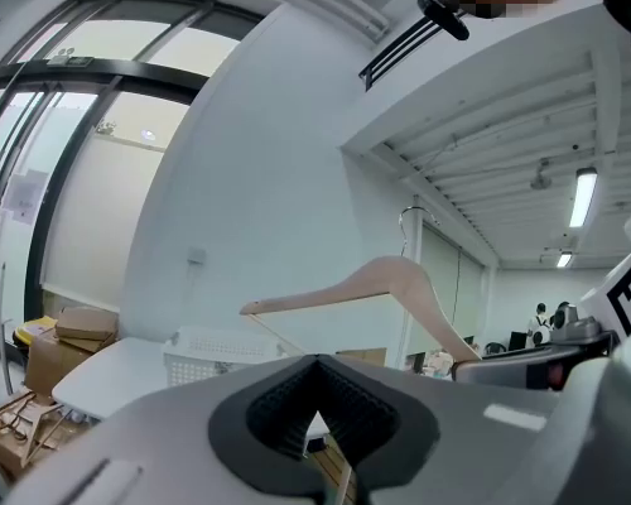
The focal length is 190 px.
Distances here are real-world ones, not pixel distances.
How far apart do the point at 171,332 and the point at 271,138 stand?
4.758 feet

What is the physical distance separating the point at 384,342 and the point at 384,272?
73.23 inches

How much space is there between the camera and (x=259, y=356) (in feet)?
2.28

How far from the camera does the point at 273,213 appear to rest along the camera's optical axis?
125.7 centimetres

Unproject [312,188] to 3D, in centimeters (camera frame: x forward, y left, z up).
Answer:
(143.3, 2.5, 49.2)

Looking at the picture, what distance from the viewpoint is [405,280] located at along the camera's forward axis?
0.18 metres

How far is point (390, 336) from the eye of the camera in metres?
1.78

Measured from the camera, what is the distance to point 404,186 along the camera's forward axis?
2124 mm

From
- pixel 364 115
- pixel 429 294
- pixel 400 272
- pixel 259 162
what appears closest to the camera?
pixel 429 294

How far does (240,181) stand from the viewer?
45.68 inches

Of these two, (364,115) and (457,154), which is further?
(457,154)

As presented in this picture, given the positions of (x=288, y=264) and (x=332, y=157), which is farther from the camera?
(x=332, y=157)

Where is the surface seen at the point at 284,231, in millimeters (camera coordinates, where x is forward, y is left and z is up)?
(1286, 211, 143)

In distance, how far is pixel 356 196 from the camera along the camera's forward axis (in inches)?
65.76

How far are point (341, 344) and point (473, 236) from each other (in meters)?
3.75

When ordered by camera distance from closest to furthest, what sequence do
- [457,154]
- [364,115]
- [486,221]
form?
[364,115] < [457,154] < [486,221]

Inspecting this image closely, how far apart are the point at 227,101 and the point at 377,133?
1204 mm

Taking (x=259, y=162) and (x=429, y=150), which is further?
(x=429, y=150)

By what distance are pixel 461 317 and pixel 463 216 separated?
7.274 feet

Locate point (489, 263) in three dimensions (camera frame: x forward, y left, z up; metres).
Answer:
(4.340, -5.007, -0.243)

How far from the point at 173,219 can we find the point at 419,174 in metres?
2.57

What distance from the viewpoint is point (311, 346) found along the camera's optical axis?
1.29 metres

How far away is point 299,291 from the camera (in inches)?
51.19
